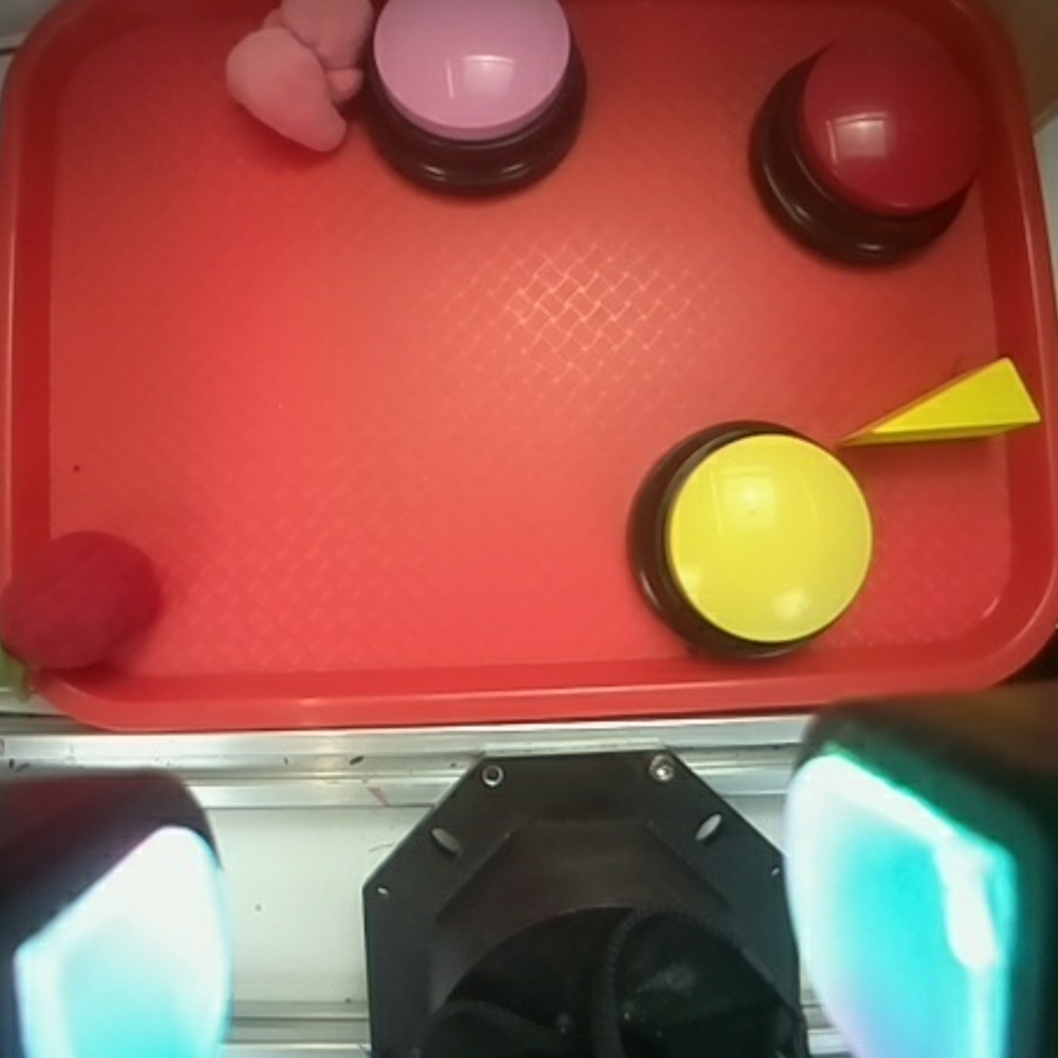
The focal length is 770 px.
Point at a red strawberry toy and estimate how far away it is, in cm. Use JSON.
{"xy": [77, 599], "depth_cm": 26.1}
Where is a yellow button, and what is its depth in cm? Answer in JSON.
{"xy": [764, 537], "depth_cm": 26.0}
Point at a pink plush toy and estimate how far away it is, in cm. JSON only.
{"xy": [300, 70], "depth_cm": 26.4}
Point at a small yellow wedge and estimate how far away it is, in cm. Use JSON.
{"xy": [950, 404], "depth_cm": 26.5}
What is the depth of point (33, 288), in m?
0.28
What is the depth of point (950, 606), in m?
0.29
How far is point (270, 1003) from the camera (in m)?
0.28
